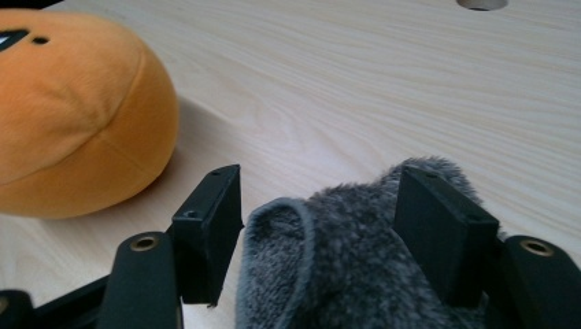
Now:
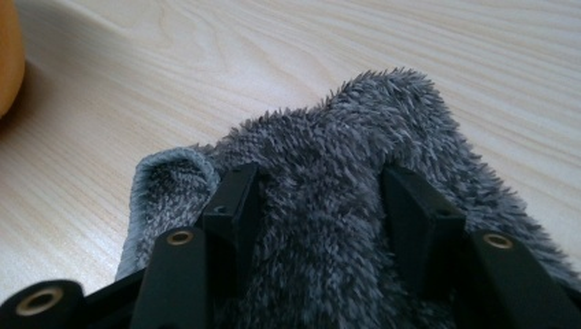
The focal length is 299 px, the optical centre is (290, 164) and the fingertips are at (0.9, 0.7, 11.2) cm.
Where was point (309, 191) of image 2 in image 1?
[368, 243]
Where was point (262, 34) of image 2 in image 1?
[330, 126]
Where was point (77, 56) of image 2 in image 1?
[200, 138]
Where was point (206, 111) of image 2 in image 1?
[289, 181]
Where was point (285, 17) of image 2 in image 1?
[348, 113]
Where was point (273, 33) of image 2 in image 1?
[338, 125]
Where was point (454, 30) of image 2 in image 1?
[482, 127]
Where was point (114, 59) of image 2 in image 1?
[224, 140]
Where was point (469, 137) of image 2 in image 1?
[494, 212]
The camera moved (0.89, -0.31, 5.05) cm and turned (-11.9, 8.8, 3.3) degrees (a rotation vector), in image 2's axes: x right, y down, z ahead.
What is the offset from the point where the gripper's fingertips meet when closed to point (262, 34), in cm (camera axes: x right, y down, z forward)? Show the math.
In image 1: (330, 126)
Lens distortion: small
With the camera's turn undone = (330, 126) rotated by (11.9, -8.8, -3.3) degrees = (280, 60)
Disparity in y = 60 - 34 = 26 px
Pixels from centre = 60 - 164 = -104 px
Depth = (focal length * move down - pixels from centre * move ahead) / disparity = (299 * (-0.31) - (-104) * 5.05) / 26 = (-92.69 - (-525.2)) / 26 = 432.51 / 26 = 16.6 cm
Right of the camera = (x - centre x) * depth / focal length = (262 - 290) * 16.6 / 299 = -1.6 cm
Down from the camera = (y - centre y) * depth / focal length = (34 - 164) * 16.6 / 299 = -7.2 cm
Offset = (right, down, depth) - fingertips = (-1.6, -7.2, 16.6) - (0.9, 0.7, 11.2) = (-2.5, -7.9, 5.4) cm
Between the fingers? no
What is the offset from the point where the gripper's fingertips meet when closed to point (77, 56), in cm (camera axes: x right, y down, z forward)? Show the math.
In image 1: (200, 138)
Lens distortion: small
With the camera's turn undone = (200, 138) rotated by (11.9, -8.8, -3.3) degrees = (139, 77)
Disparity in x = 139 - 77 = 62 px
Pixels from centre = 139 - 290 = -151 px
Depth = (focal length * move right - pixels from centre * move ahead) / disparity = (299 * 0.89 - (-151) * 5.05) / 62 = (266.11 - (-762.55)) / 62 = 1028.66 / 62 = 16.6 cm
Right of the camera = (x - centre x) * depth / focal length = (77 - 290) * 16.6 / 299 = -11.8 cm
Down from the camera = (y - centre y) * depth / focal length = (56 - 164) * 16.6 / 299 = -6.0 cm
Offset = (right, down, depth) - fingertips = (-11.8, -6.0, 16.6) - (0.9, 0.7, 11.2) = (-12.7, -6.7, 5.4) cm
Between the fingers? no
